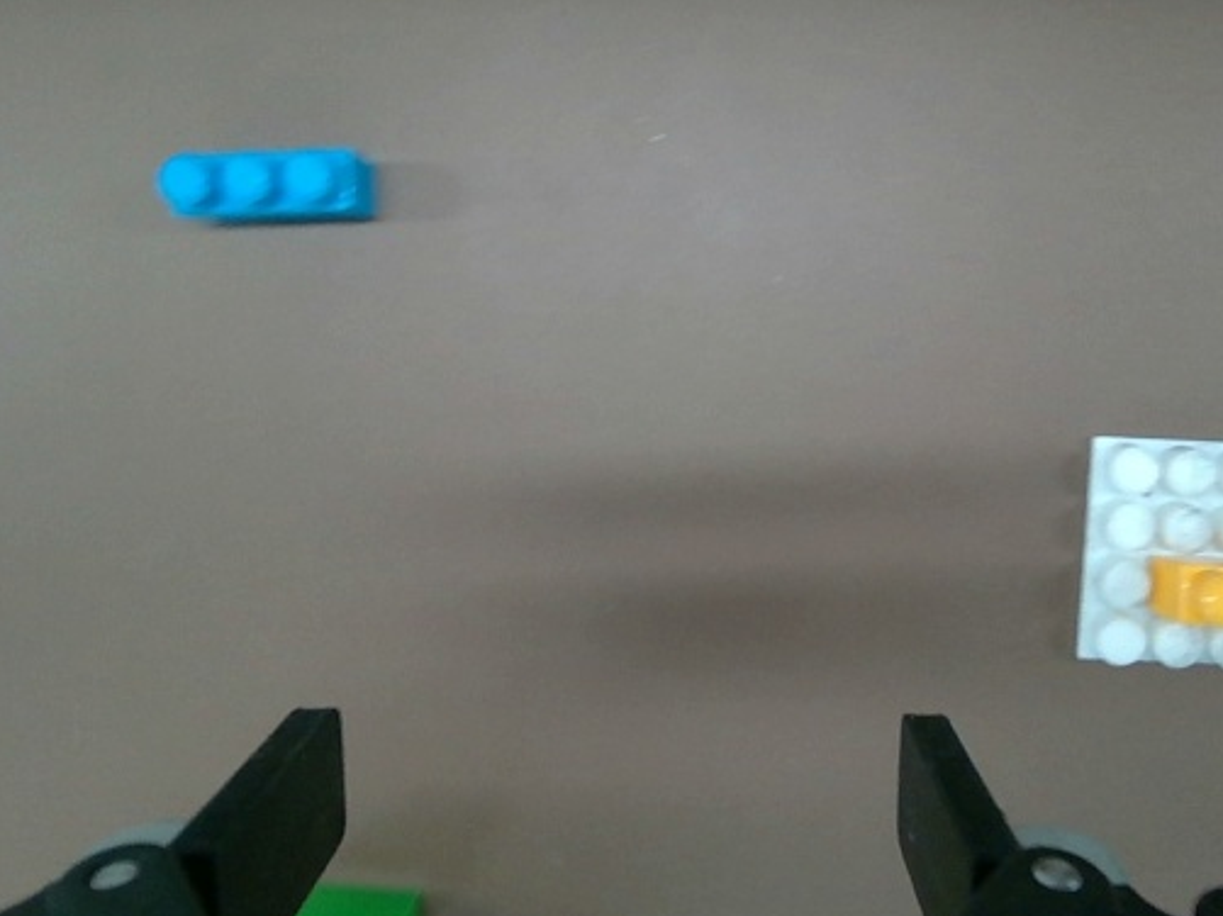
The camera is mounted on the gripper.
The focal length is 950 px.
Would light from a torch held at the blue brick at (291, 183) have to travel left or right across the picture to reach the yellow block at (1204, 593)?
right
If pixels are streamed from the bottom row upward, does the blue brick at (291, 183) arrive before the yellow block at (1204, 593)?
no
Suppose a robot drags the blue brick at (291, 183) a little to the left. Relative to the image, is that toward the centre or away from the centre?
away from the centre
